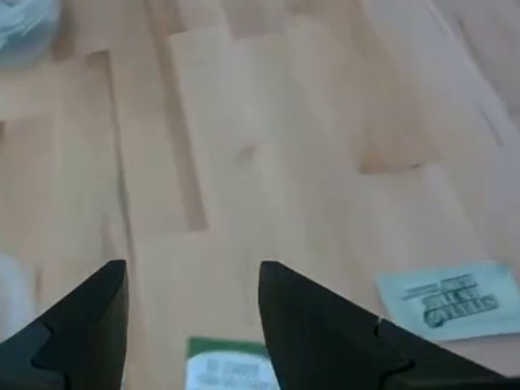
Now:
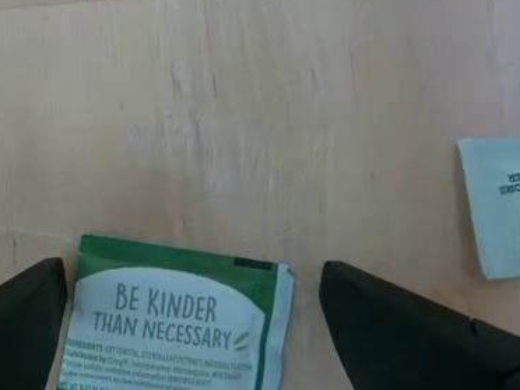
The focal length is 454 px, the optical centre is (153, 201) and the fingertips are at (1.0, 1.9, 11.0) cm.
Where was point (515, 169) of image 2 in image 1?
[408, 287]
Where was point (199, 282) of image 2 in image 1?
[248, 356]
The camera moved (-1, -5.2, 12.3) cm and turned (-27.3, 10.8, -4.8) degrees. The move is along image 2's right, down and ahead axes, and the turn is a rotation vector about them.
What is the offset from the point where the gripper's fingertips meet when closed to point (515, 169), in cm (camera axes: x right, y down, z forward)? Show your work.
Same point in image 1: (408, 287)
Lens distortion: small
Corrected for the turn = (408, 287) rotated by (27.3, -10.8, 4.8) degrees = (308, 84)
Shift in x = 308 - 515 = -207 px
Pixels from centre = 308 - 153 = 155 px
Depth = (focal length × move right - pixels from centre × move ahead) / shift = (454 × (-1) - 155 × 12.3) / (-207) = (-454 - 1906.5) / (-207) = -2360.5 / (-207) = 11.4 cm
Right of the camera = (x - centre x) × depth / focal length = (515 - 153) × 11.4 / 454 = 9.1 cm
Down from the camera = (y - centre y) × depth / focal length = (169 - 201) × 11.4 / 454 = -0.8 cm
From the fingertips = (right, down, depth) - fingertips = (9.1, -0.8, 11.4) - (1.0, 1.9, 11.0) = (8.1, -2.7, 0.4) cm
Is that point where the fingertips would close? no
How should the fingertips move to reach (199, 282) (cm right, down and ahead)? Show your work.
Same point in image 1: (248, 356)
Lens distortion: small
Corrected for the turn = (248, 356) rotated by (27.3, -10.8, 4.8) degrees = (154, 136)
Shift in y = 136 - 282 = -146 px
Pixels from centre = 136 - 201 = -65 px
Depth = (focal length × move down - pixels from centre × move ahead) / shift = (454 × (-5.2) - (-65) × 12.3) / (-146) = (-2360.8 - (-799.5)) / (-146) = -1561.3 / (-146) = 10.7 cm
Right of the camera = (x - centre x) × depth / focal length = (199 - 153) × 10.7 / 454 = 1.1 cm
Down from the camera = (y - centre y) × depth / focal length = (282 - 201) × 10.7 / 454 = 1.9 cm
From the fingertips = (right, down, depth) - fingertips = (1.1, 1.9, 10.7) - (1.0, 1.9, 11.0) = (0.1, 0.0, -0.3) cm
Is that point where the fingertips would close? yes
